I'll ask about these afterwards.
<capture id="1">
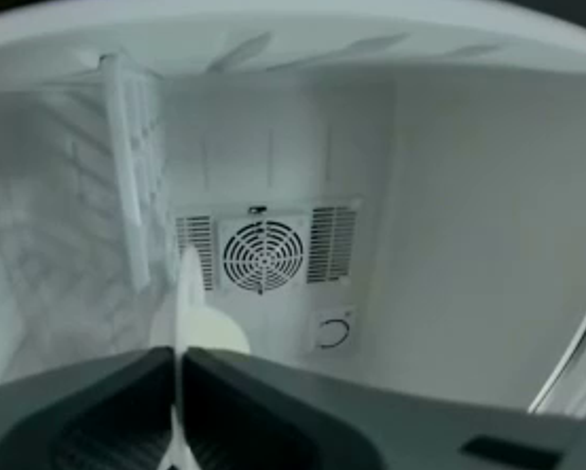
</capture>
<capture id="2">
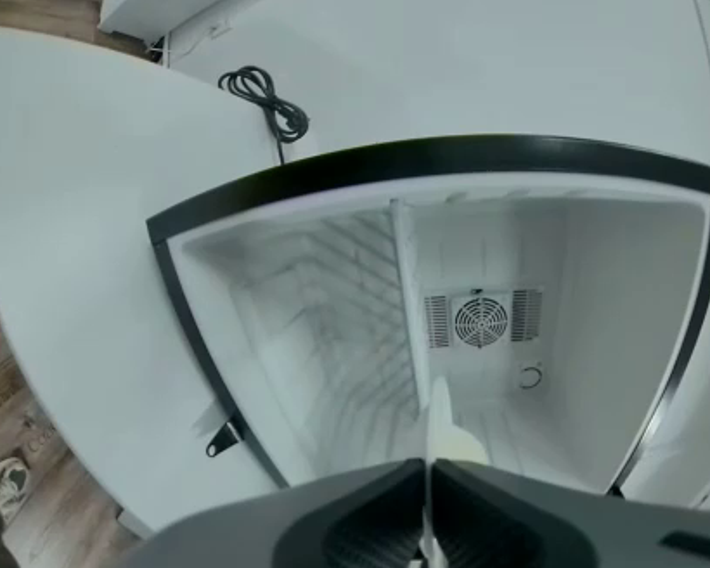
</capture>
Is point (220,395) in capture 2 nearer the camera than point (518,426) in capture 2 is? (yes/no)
yes
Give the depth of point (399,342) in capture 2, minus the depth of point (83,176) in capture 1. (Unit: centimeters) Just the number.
16.4
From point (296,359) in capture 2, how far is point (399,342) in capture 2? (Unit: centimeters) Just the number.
15.9
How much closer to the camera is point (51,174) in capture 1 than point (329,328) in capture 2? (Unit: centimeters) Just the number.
19.4
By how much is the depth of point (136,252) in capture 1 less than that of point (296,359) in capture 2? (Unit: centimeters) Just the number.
21.6
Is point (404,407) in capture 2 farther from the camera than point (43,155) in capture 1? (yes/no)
yes
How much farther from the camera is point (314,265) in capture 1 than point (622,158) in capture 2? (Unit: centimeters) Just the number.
24.9
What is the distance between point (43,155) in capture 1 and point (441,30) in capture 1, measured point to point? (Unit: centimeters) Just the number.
29.2
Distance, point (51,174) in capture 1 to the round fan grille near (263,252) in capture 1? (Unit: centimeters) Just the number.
21.4
